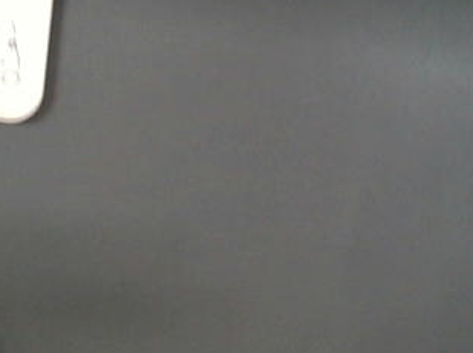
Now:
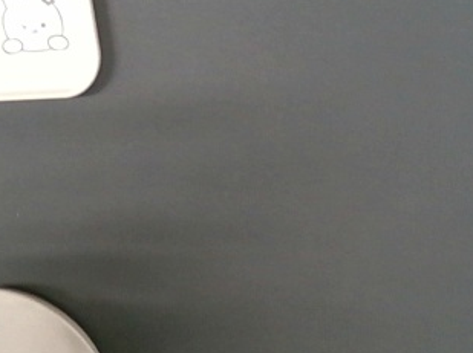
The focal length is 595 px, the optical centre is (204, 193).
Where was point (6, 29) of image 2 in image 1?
out of view
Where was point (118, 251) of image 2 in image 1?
[13, 255]
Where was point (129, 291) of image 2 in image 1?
[13, 292]
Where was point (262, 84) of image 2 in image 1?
[159, 144]
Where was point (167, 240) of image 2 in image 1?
[57, 253]
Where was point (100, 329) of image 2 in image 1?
out of view
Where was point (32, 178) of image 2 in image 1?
out of view
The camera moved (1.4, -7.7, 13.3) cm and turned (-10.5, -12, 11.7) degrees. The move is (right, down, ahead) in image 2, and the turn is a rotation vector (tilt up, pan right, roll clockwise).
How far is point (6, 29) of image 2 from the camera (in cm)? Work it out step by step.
Match in image 1: out of view, so can't triangulate
Depth ≈ 47.2 cm
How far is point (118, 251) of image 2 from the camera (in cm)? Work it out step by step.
Match in image 1: (13, 255)
Lens distortion: small
With the camera's turn undone = (13, 255) rotated by (10.5, 12, -11.7) degrees = (149, 169)
Shift in y = 169 − 251 = -82 px
Pixels from centre = 169 − 193 = -24 px
Depth = (focal length × move down − pixels from centre × move ahead) / shift = (595 × (-7.7) − (-24) × 13.3) / (-82) = (-4581.5 − (-319.2)) / (-82) = -4262.3 / (-82) = 52.0 cm
